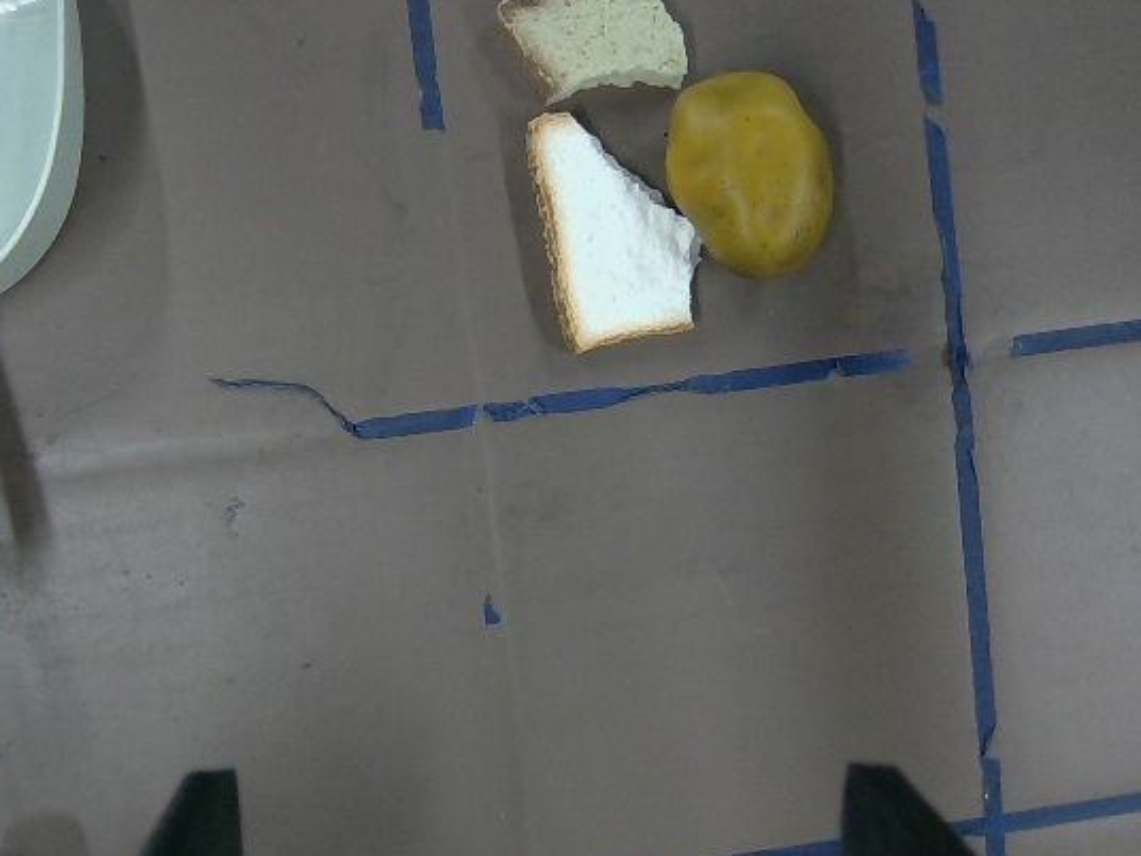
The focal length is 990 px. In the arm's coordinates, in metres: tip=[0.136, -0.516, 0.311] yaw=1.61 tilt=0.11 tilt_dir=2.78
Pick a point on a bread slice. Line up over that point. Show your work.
Bread slice: pixel (622, 252)
Where the gripper would land: (463, 551)
Offset right in the image ≈ 0.074 m
Offset up in the image ≈ 0.138 m
Image right, in the arm's axes = (cos(yaw), sin(yaw)) = (cos(1.61), sin(1.61)) = (-0.039, 0.999)
Image up, in the arm's axes = (-sin(yaw), cos(yaw)) = (-0.999, -0.039)
Move = offset right * image right + offset up * image up = 0.074 * (-0.039, 0.999) + 0.138 * (-0.999, -0.039) = (-0.141, 0.069) m
Goal = tip + move = (0.136, -0.516) + (-0.141, 0.069) = (-0.005, -0.447) m
Distance to move = sqrt((-0.141)^2 + 0.069^2) = 0.157 m
Already lined up (within 0.02 m)? 0.157 >= 0.02, so no
